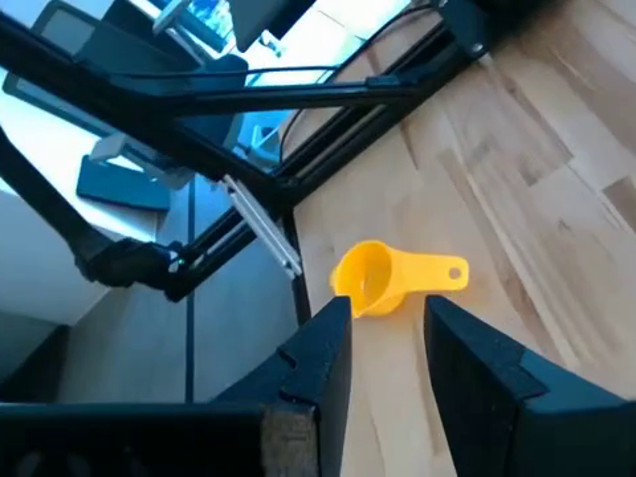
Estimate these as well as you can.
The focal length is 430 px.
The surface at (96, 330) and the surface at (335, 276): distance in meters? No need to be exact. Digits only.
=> 3.4
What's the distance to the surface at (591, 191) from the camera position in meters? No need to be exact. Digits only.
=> 0.3
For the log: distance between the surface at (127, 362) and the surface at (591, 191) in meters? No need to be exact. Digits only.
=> 2.9
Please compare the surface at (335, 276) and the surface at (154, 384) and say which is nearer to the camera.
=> surface at (335, 276)
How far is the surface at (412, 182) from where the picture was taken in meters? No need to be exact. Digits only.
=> 0.5
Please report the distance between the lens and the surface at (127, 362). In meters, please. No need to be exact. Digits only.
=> 2.7
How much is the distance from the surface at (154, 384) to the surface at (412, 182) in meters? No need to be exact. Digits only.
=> 2.4
